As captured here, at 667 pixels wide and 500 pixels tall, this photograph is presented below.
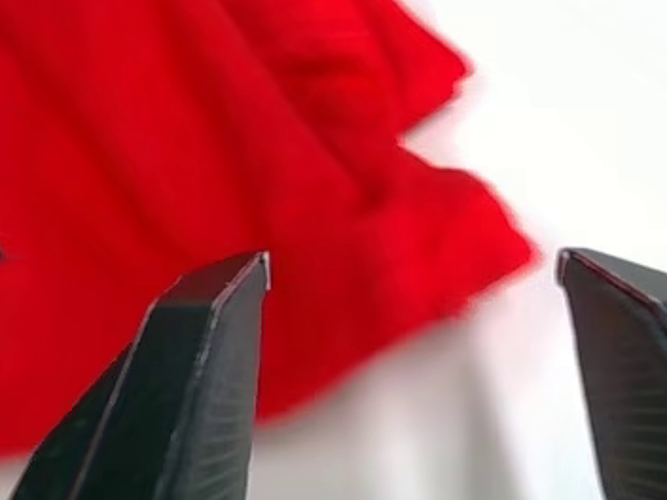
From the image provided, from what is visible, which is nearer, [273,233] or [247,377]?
[247,377]

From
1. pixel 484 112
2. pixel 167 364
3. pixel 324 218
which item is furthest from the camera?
pixel 484 112

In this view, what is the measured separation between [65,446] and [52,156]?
9.9 cm

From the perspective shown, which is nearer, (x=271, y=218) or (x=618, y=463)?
(x=618, y=463)

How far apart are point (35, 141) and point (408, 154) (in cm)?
7.6

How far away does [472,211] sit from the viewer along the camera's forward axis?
13.6 centimetres

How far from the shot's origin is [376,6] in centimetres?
16.7

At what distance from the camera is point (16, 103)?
6.19 inches

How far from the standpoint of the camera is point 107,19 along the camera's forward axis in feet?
0.488

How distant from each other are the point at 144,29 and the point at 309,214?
5.3 cm

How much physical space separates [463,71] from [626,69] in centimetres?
4.7

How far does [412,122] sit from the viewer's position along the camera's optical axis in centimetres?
16.2

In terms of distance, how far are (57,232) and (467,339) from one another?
81mm

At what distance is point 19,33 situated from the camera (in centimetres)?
15.6

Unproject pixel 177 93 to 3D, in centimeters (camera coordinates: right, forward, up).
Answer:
(-3.0, 14.6, 3.1)

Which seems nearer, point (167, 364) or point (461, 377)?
point (167, 364)

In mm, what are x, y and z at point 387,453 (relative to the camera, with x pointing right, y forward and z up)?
(10, 138, -37)

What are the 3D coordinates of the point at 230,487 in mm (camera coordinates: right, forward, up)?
(-10, 77, -24)

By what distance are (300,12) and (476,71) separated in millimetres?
50

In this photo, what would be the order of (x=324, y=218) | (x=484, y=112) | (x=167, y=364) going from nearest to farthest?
(x=167, y=364)
(x=324, y=218)
(x=484, y=112)

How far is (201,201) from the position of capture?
14.0 centimetres

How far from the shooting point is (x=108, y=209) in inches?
5.76

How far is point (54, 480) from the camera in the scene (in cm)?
6.4
